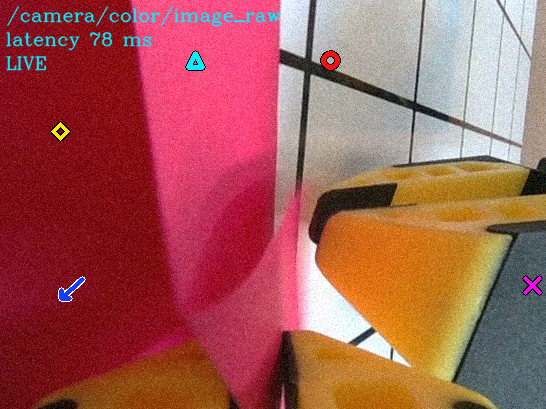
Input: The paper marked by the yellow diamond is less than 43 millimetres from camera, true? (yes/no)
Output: no
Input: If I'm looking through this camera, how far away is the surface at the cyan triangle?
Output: 96 millimetres
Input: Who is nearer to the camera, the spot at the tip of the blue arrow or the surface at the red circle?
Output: the spot at the tip of the blue arrow
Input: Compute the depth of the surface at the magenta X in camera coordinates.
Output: 91 millimetres
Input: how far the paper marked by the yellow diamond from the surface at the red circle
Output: 96 millimetres
